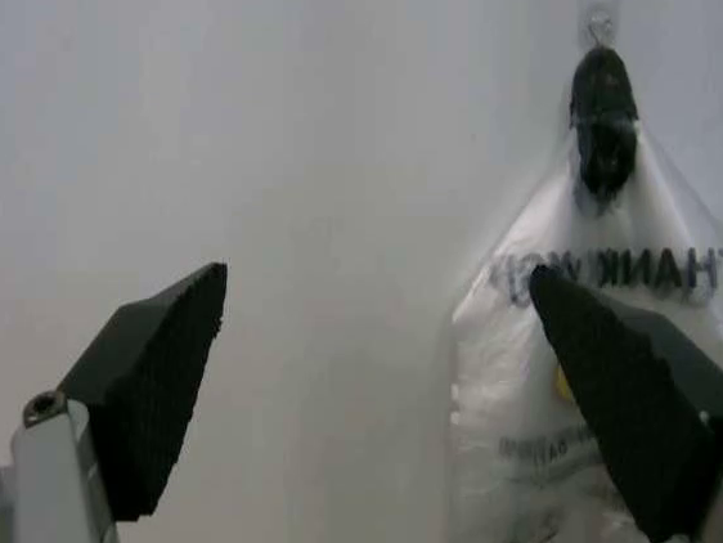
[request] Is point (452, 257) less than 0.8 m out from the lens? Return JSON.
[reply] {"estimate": true}
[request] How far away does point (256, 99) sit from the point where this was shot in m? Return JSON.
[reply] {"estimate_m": 0.461}
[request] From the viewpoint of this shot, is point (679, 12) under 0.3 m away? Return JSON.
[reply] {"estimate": false}
